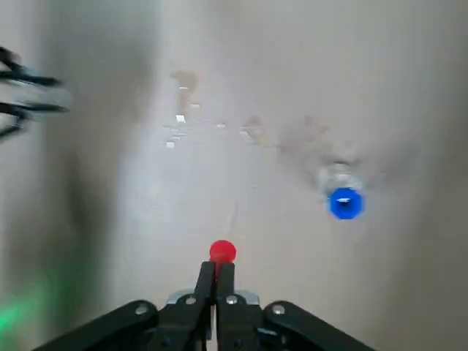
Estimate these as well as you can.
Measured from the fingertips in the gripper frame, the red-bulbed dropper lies 0.1 inches to the right, 0.3 inches up and 0.6 inches forward.
